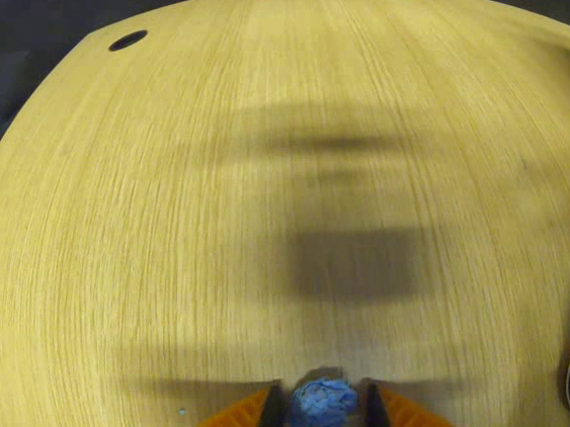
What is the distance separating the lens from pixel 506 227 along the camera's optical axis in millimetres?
163

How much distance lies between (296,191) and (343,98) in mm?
92

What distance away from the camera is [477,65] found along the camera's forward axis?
0.23 meters

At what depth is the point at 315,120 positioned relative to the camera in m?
0.21

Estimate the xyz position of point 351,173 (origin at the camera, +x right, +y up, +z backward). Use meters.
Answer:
(0.039, 0.028, -0.189)

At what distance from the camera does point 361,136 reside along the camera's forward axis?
0.659ft

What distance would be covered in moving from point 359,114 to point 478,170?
0.09 metres

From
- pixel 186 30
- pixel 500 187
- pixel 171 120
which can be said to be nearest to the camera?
pixel 500 187

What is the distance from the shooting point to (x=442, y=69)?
0.23m

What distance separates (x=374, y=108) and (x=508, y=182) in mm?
108

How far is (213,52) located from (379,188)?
0.703 feet

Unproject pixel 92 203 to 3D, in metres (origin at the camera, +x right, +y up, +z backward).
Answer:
(-0.138, 0.013, -0.204)

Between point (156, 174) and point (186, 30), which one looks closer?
point (156, 174)

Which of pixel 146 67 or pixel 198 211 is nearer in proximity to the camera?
pixel 198 211

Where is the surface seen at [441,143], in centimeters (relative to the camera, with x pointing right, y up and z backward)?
(10.2, 5.7, -19.4)

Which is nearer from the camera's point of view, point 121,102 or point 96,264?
point 96,264

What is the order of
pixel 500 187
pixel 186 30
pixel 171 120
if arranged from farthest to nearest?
pixel 186 30, pixel 171 120, pixel 500 187

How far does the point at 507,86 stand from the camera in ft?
0.71

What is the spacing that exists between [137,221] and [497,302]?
8.75 inches

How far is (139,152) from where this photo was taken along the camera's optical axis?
0.712 feet

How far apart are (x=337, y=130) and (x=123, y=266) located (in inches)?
6.54

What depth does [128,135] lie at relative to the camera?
227 millimetres

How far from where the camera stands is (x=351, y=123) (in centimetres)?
20.6
